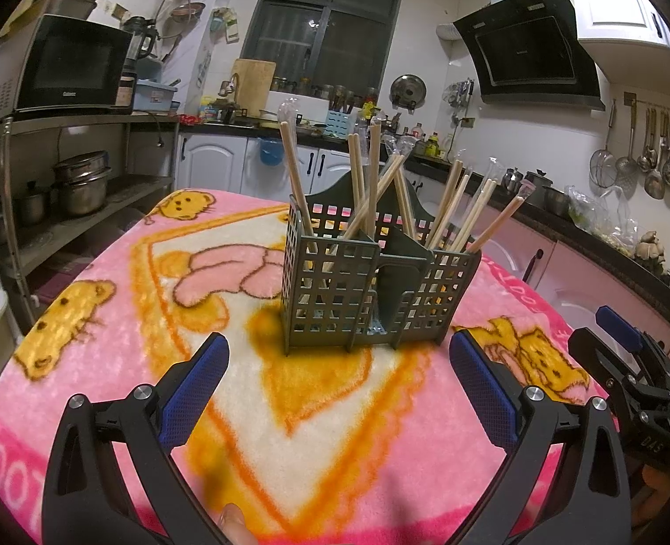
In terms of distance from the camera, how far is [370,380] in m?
0.22

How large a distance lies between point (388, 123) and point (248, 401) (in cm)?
215.2

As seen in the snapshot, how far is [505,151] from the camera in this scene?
4.013 ft

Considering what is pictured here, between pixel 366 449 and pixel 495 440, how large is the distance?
122mm

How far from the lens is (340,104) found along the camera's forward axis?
1.79 m

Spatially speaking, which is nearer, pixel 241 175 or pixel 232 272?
pixel 232 272

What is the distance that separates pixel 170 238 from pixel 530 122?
1633 mm

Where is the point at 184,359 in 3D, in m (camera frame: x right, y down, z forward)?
(-0.122, 0.072, 0.190)

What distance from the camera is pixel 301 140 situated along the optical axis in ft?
4.55

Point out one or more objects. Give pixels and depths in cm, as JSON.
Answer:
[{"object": "holder", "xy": [371, 286], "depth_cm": 22.3}]

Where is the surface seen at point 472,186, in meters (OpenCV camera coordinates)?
(0.453, -0.279, 0.780)

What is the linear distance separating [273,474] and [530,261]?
0.67 m

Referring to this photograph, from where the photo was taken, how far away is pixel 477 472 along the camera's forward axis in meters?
0.14

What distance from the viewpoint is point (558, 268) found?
0.47 metres

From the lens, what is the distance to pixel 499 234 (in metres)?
0.68

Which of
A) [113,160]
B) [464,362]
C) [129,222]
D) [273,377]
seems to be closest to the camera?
[464,362]

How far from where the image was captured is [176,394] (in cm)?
6.7

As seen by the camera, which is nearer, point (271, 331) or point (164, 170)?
point (271, 331)
